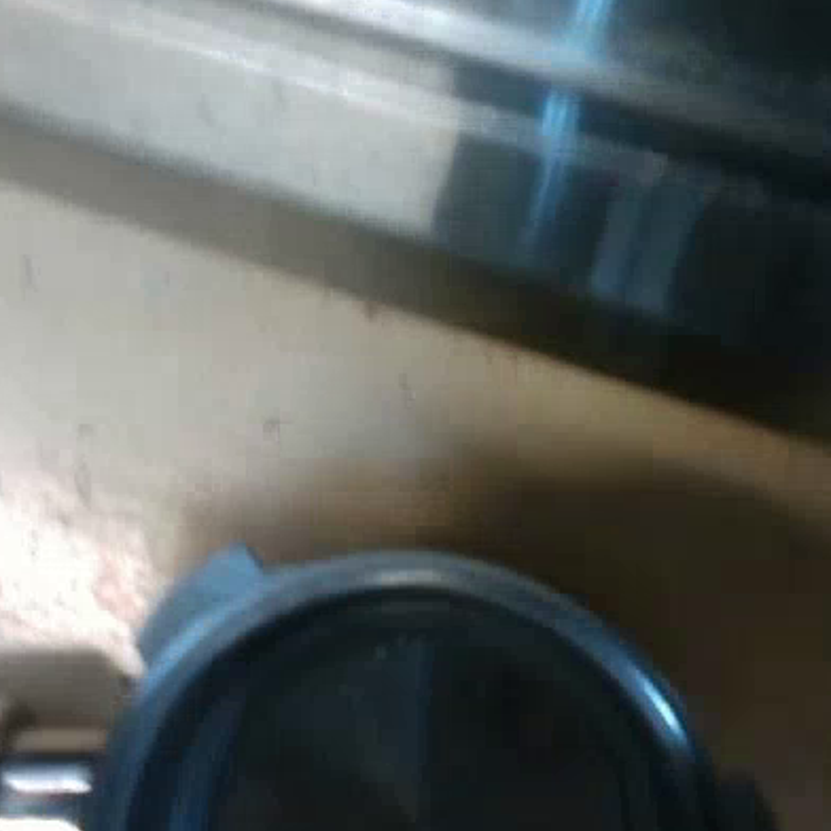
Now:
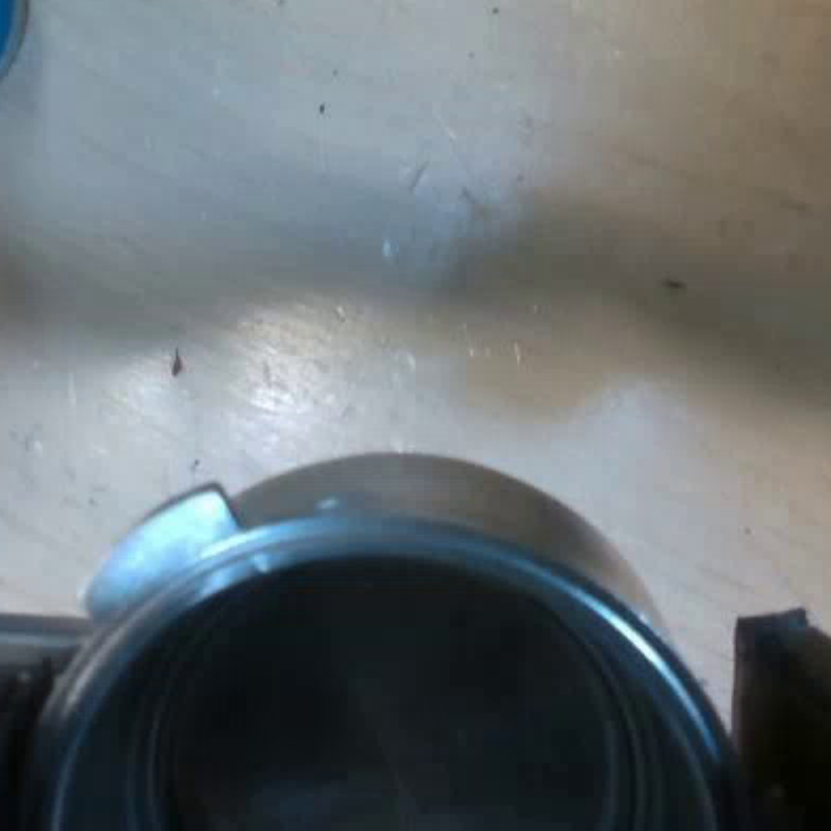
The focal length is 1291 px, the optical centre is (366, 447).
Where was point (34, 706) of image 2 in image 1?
on the gripper
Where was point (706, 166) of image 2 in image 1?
hidden
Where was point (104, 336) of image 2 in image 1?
out of view
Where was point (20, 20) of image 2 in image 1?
out of view
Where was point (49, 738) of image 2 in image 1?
on the gripper
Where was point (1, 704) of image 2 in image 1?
on the gripper
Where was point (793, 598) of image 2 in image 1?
out of view
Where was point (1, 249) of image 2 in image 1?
out of view
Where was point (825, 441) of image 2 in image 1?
out of view
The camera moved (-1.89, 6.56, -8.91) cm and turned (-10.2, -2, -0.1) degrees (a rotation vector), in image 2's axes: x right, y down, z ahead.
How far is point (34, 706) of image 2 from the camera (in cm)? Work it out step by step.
Same point in image 1: it moves with the camera, so can't triangulate
Estimated depth ~ 10.2 cm
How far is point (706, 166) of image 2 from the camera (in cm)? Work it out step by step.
Same point in image 1: hidden, so can't triangulate
Estimated depth ~ 24.1 cm
